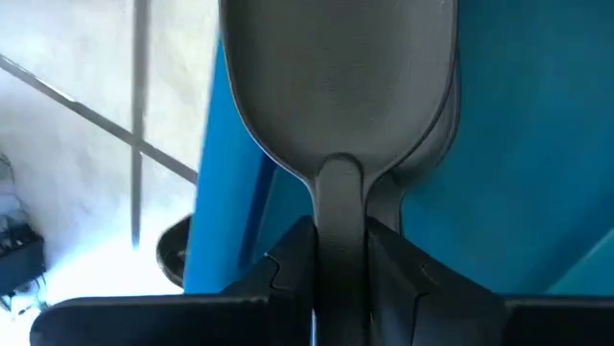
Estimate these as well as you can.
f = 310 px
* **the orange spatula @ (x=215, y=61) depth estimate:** Orange spatula not visible
